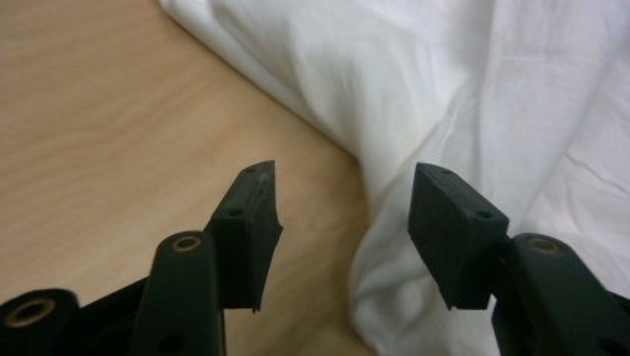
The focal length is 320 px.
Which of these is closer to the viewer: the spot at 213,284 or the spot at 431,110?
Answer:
The spot at 213,284.
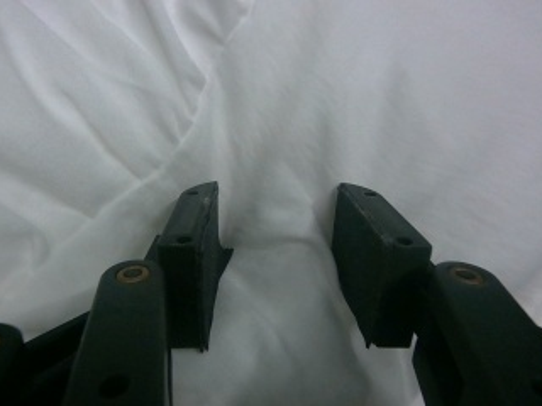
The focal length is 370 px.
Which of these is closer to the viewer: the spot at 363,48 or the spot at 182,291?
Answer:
The spot at 182,291.
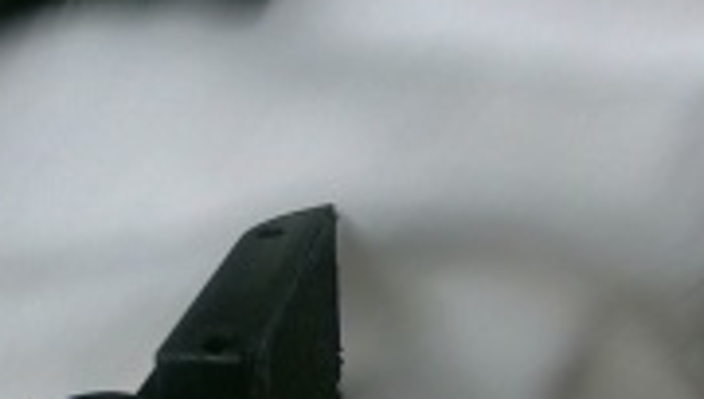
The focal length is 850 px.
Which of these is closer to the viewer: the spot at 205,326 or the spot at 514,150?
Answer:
The spot at 205,326.
